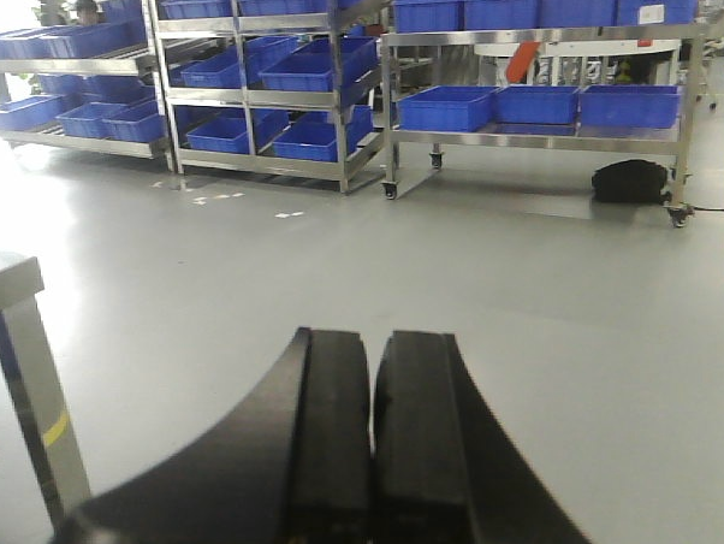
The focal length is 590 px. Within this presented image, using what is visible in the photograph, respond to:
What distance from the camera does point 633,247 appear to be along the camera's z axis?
2434mm

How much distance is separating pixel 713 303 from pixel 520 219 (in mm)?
953

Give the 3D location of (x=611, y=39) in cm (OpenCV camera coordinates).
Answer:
(105.3, -98.4, 249.0)

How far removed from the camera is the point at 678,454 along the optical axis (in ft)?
4.477

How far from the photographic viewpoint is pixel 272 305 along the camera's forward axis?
6.942 feet

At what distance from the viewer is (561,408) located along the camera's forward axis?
4.997ft

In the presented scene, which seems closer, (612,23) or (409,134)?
(612,23)

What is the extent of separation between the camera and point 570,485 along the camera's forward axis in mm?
1291

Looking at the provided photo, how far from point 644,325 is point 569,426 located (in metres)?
0.603

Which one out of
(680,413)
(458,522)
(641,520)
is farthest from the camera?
(680,413)

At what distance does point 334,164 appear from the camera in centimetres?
323.1

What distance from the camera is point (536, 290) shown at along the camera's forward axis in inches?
83.45

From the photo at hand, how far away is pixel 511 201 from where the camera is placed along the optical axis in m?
3.008

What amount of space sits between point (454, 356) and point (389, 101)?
9.857 ft

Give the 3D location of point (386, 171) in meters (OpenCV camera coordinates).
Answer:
(0.130, -0.534, 3.132)

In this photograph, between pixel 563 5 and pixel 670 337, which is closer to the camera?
pixel 670 337

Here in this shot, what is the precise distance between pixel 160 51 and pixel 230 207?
3.855 feet
